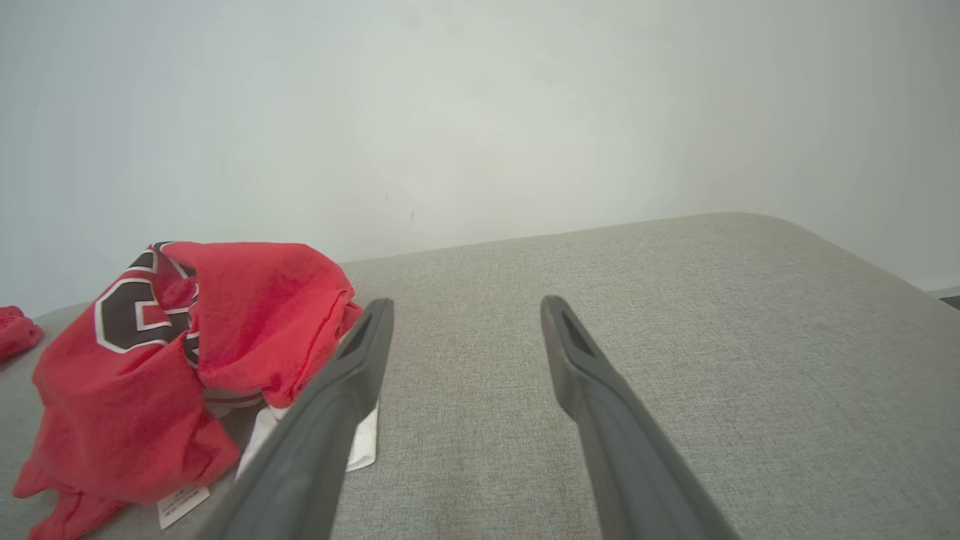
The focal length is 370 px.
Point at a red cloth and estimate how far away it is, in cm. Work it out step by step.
Location: (248, 298)
Edges: (90, 307), (238, 456)
Size in pixels = √((238 - 90)² + (456 - 307)²) = 210 px
Real size ≈ 11.1 cm
Distance from the camera = focal length × real size / size in pixels = 370 × 11.1 / 210 = 19.6 cm
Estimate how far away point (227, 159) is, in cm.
55.8
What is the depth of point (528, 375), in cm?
23.6
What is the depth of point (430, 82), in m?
0.506
